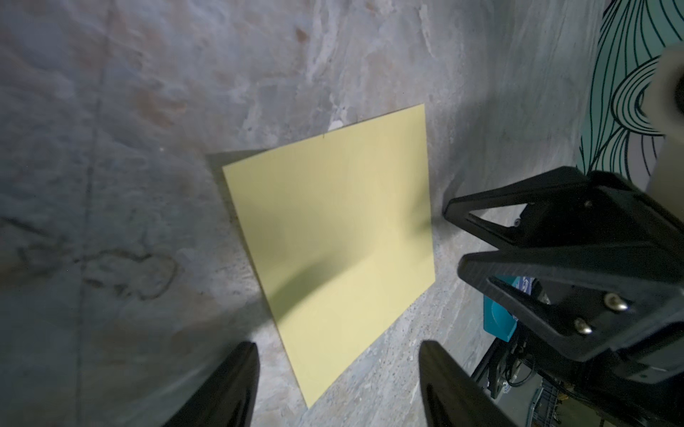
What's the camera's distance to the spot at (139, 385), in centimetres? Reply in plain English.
The depth of the spot at (139, 385) is 7.6 cm.

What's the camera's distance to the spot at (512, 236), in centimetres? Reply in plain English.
The depth of the spot at (512, 236) is 18.0 cm.

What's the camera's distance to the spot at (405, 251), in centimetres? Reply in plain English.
The depth of the spot at (405, 251) is 15.3 cm.

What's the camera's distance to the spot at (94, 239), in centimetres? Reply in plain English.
The depth of the spot at (94, 239) is 6.4 cm.

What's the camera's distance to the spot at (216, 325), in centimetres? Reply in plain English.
The depth of the spot at (216, 325) is 8.8 cm.

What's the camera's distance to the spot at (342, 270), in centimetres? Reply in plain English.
The depth of the spot at (342, 270) is 12.2 cm.

